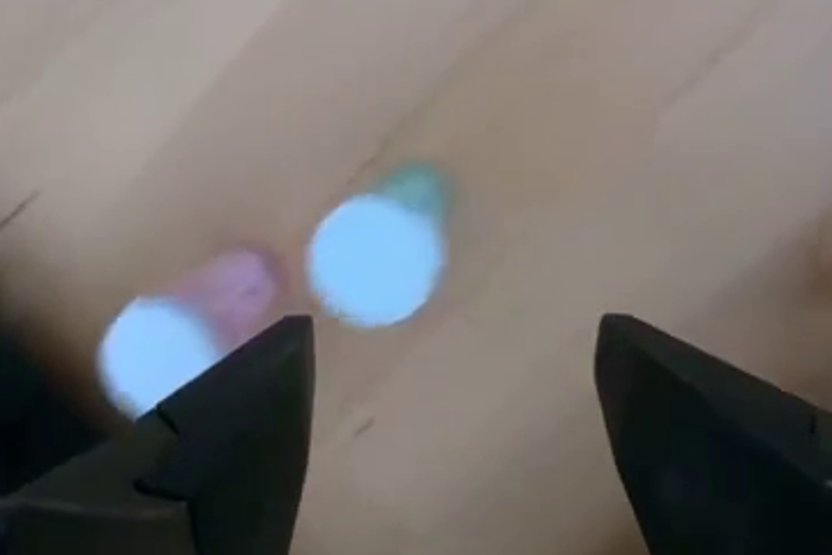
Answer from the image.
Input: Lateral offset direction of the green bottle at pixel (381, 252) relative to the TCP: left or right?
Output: left
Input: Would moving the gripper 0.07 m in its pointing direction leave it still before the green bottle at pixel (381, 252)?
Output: nope
